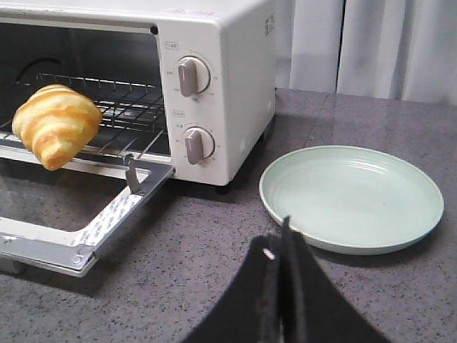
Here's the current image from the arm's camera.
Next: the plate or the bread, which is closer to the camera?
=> bread
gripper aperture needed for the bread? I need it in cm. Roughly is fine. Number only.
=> 7
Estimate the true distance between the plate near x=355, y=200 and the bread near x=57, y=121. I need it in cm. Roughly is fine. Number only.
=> 32
